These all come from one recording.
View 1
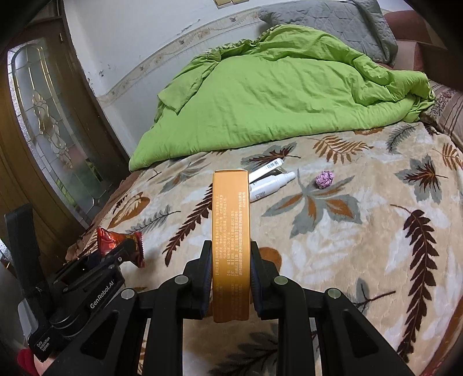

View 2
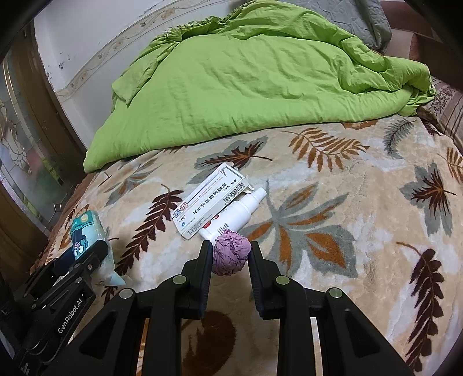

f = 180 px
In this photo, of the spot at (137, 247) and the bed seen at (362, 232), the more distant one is the spot at (137, 247).
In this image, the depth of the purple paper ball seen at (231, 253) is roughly 4.3 inches.
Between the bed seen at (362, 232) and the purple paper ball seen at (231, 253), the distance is 5.8 inches.
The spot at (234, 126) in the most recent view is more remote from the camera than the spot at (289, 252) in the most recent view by 8.1 inches.
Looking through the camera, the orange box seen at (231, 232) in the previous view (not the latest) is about 4.2 inches away.
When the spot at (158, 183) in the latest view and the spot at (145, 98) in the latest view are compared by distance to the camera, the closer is the spot at (158, 183) in the latest view.
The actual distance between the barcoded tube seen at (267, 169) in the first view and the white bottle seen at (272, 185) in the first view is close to 1.2 inches.
